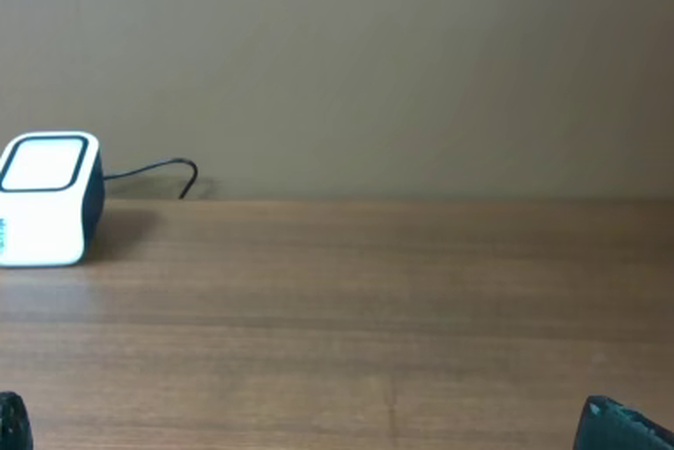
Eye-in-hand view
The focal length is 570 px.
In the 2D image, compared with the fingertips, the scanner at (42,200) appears higher.
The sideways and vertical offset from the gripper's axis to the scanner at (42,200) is 0.224 m to the left and 0.119 m down.
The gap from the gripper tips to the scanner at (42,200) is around 0.449 m.
